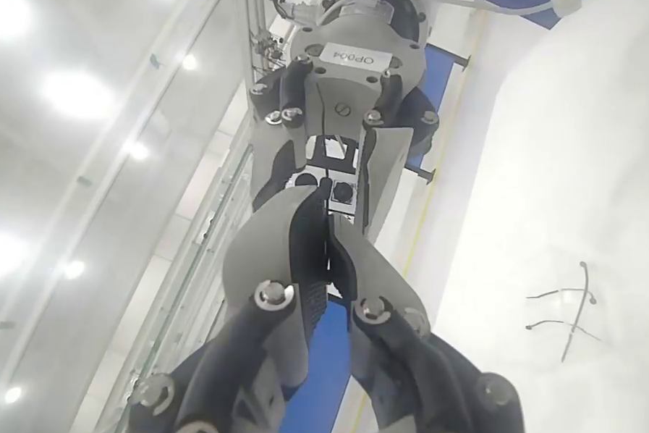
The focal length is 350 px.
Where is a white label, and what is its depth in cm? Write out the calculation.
Position in the image: (336, 53)
Edge pixels: (322, 51), (389, 64)
Apparent size = √((389 − 322)² + (64 − 51)²) = 68 px
True size ≈ 3.7 cm
Depth = focal length × true size / apparent size = 350 × 3.7 / 68 = 19.0 cm
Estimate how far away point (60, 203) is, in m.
3.975
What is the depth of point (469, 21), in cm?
395.7
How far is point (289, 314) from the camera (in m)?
0.081
